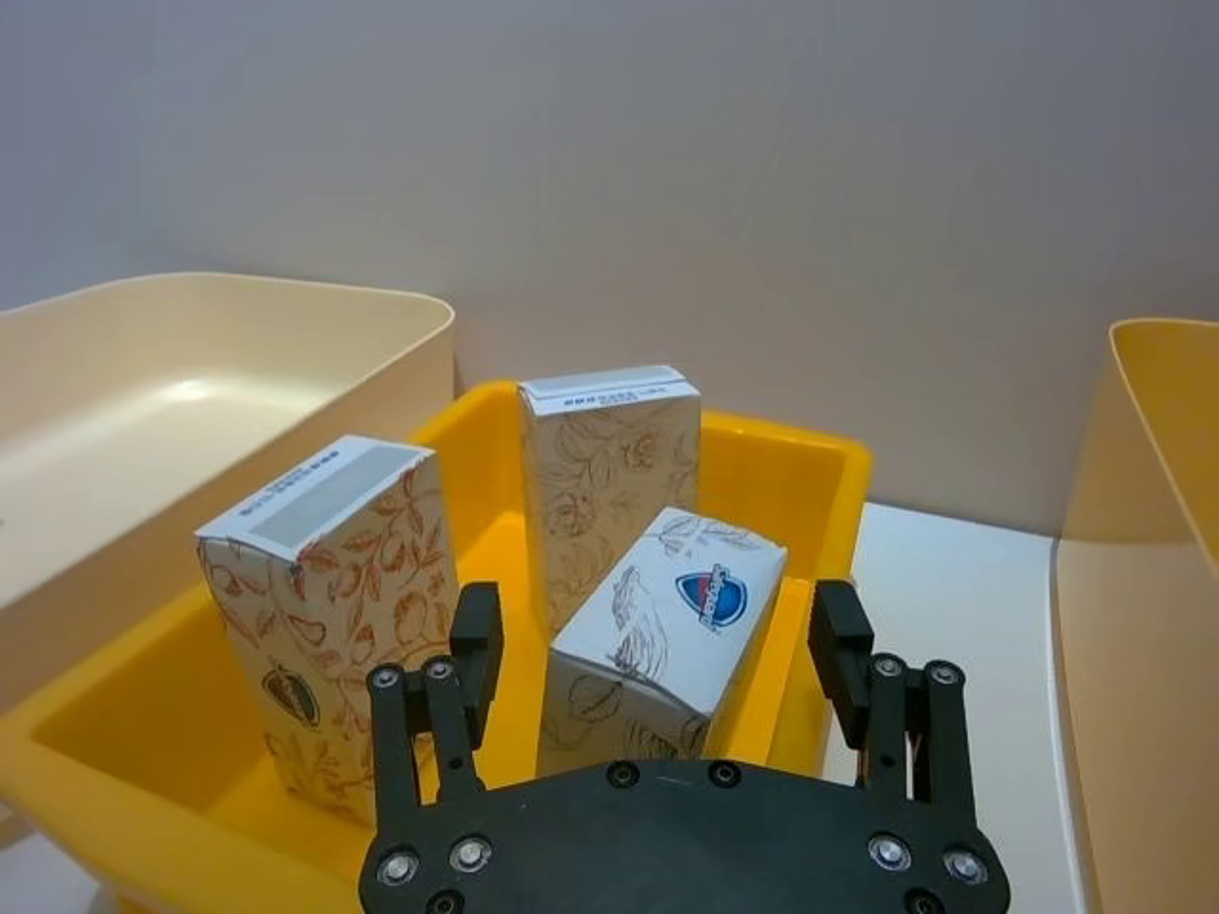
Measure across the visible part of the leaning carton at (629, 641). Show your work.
Actual span ≈ 3.5 cm
Edge pixels: (574, 614), (728, 689)
Span in the image = √((728 − 574)² + (689 − 614)²) = 171 px
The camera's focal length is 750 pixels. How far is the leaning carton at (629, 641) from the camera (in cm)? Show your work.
Depth = focal length × actual span / span in the image = 750 × 3.5 / 171 = 15.4 cm
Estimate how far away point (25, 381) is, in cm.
42.5
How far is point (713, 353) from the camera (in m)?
0.399
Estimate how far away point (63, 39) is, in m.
0.463
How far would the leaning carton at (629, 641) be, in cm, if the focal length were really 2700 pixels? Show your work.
Depth = focal length × actual span / span in the image = 2700 × 3.5 / 171 = 55.3 cm
